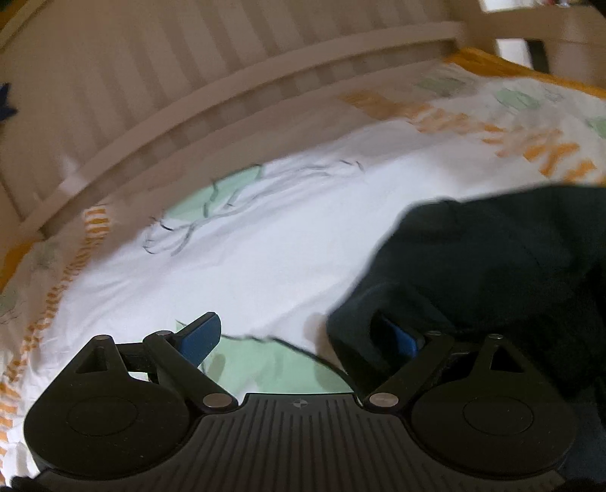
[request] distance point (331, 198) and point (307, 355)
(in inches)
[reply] 6.4 in
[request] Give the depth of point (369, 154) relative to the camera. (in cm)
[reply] 35.6 cm
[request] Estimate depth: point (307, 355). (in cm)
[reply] 17.1 cm
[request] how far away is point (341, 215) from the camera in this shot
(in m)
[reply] 0.260 m
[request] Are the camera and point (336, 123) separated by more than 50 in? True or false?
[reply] False
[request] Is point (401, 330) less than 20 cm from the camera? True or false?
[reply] True
